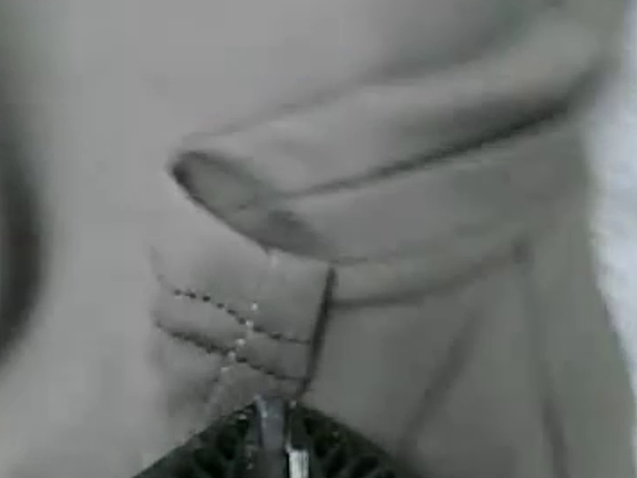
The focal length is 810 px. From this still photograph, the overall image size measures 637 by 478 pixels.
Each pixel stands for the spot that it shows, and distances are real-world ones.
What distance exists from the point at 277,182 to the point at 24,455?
6.6 cm

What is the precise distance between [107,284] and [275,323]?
31mm

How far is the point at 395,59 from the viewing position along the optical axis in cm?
15.0

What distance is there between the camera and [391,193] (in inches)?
5.65

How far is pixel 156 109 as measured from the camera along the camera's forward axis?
147mm

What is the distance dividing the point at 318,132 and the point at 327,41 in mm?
17

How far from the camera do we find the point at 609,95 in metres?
0.162

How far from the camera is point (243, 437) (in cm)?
12.1

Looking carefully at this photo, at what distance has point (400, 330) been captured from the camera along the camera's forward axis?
144mm

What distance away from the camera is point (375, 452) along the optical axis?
114 millimetres

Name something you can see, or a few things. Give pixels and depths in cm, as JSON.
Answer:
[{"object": "shirt", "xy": [393, 195], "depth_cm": 14.3}]

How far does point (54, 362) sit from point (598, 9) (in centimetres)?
12.3

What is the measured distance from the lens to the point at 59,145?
14.6cm

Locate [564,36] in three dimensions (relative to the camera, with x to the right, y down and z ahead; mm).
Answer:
(47, -38, 158)

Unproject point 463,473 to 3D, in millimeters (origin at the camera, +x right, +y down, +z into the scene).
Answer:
(26, 42, 144)
